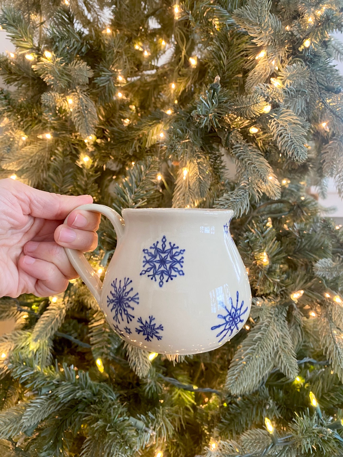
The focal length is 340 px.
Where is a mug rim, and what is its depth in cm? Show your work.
Location: (177, 210)
Endpoints: (121, 210), (232, 210)
Size in the image = 232 - 121 = 111 px
True size ~ 7.8 cm
Depth = focal length * true size / size in the image = 340 * 7.8 / 111 = 23.9 cm
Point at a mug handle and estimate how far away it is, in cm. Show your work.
Location: (80, 256)
Endpoints: (85, 284), (104, 205)
Size in the image = sqrt((104 - 85)**2 + (284 - 205)**2) = 81 px
True size ~ 6.6 cm
Depth = focal length * true size / size in the image = 340 * 6.6 / 81 = 27.7 cm
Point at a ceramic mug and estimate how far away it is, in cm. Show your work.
Location: (171, 279)
Endpoints: (77, 208), (246, 317)
Size in the image = sqrt((246 - 77)**2 + (317 - 208)**2) = 201 px
True size ~ 14.1 cm
Depth = focal length * true size / size in the image = 340 * 14.1 / 201 = 23.9 cm
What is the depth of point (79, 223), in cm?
28.1
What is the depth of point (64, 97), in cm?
37.1
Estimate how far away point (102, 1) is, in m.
0.40
